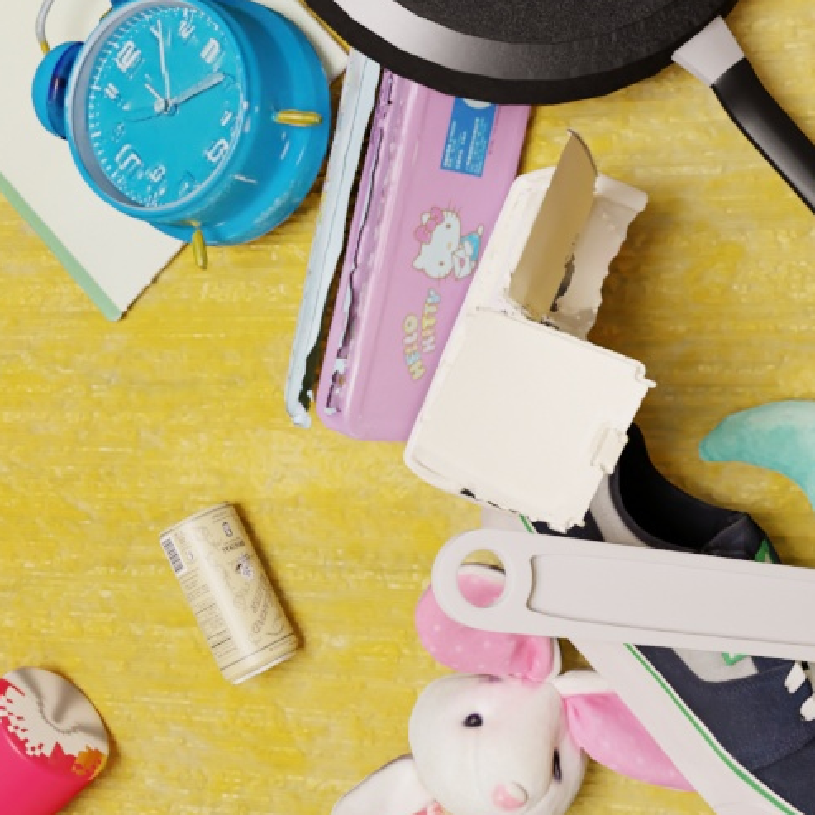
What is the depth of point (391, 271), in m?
0.63
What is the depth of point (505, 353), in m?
0.55
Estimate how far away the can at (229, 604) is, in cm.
72.1
